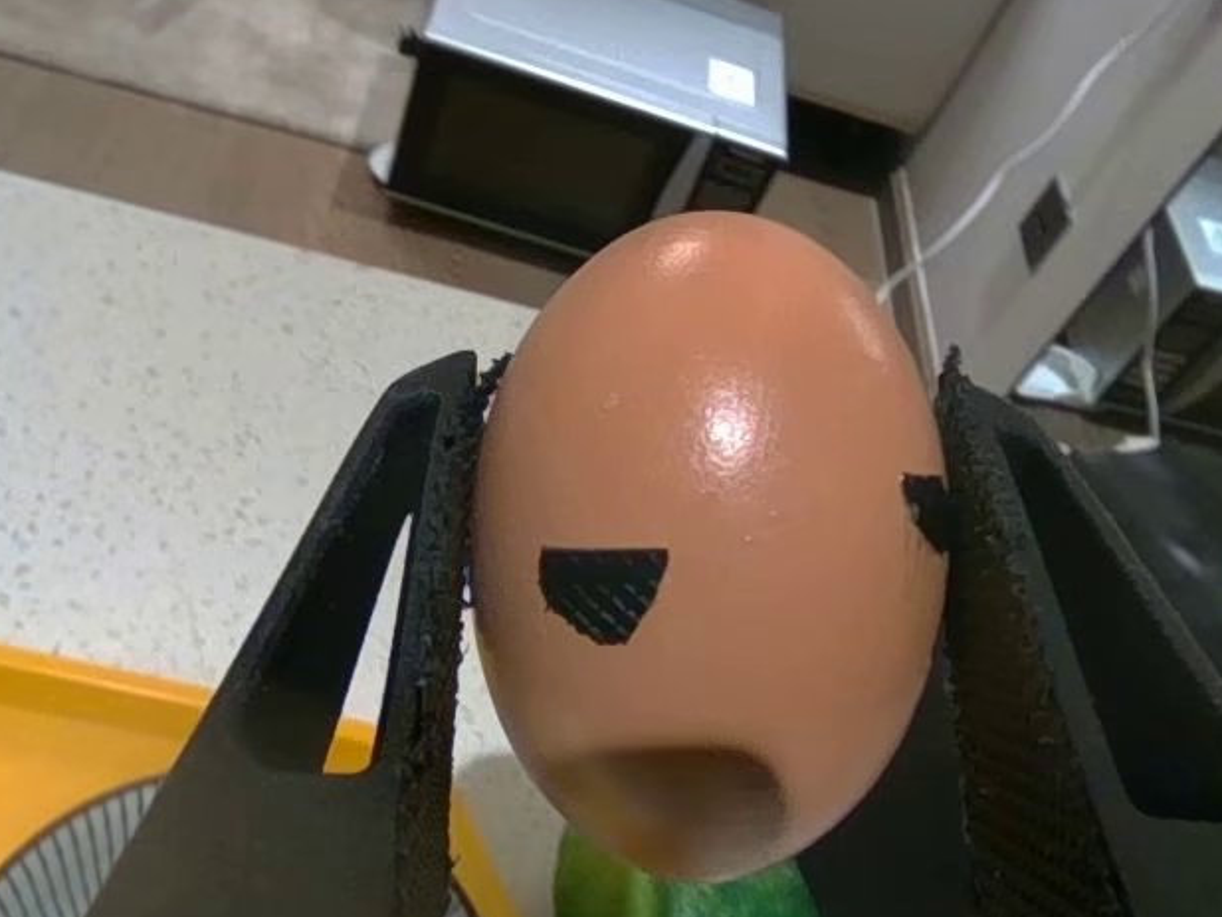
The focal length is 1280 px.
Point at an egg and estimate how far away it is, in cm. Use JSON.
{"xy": [708, 539], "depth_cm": 9.2}
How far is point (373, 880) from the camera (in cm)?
7.2
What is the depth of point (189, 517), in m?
0.394
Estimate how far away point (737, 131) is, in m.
1.606
